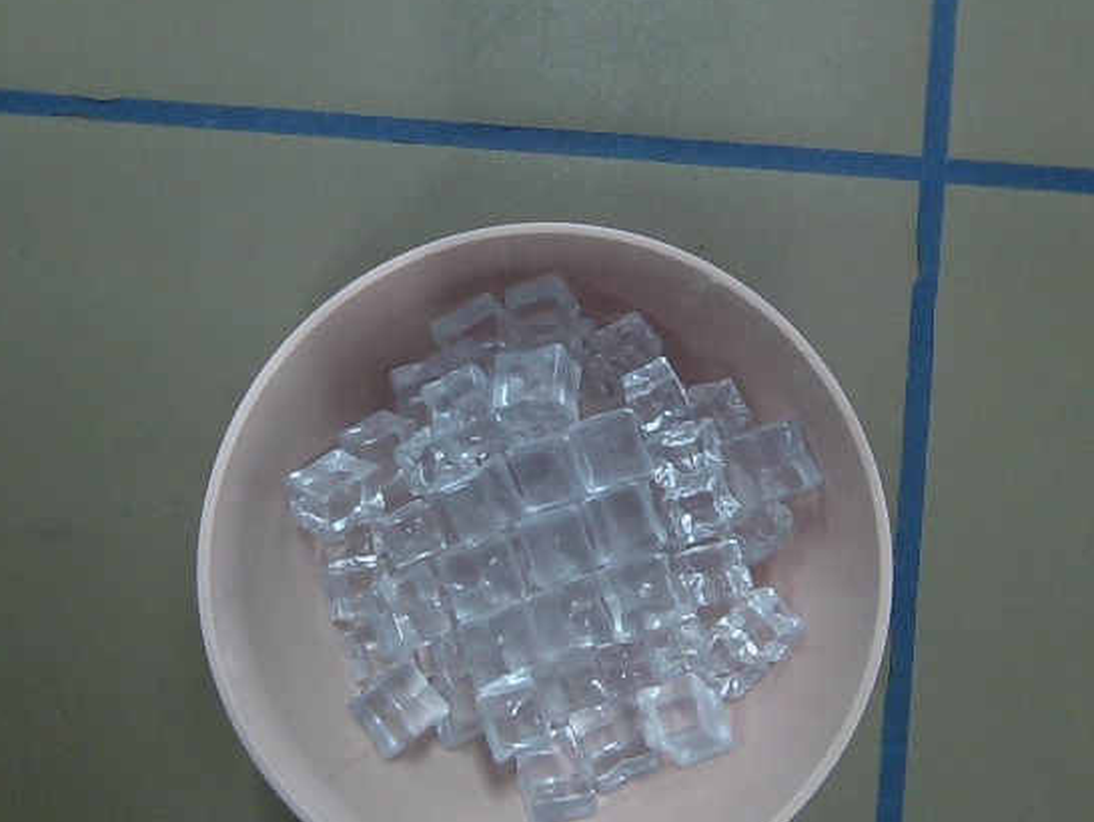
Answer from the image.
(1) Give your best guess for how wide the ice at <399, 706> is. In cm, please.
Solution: The ice at <399, 706>: about 2.7 cm.
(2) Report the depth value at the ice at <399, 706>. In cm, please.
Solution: 31.9 cm, roughly.
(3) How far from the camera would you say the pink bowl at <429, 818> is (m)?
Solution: It's roughly 0.303 m from the lens.
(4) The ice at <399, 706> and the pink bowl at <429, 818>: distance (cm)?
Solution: Looks like 3.8 cm.
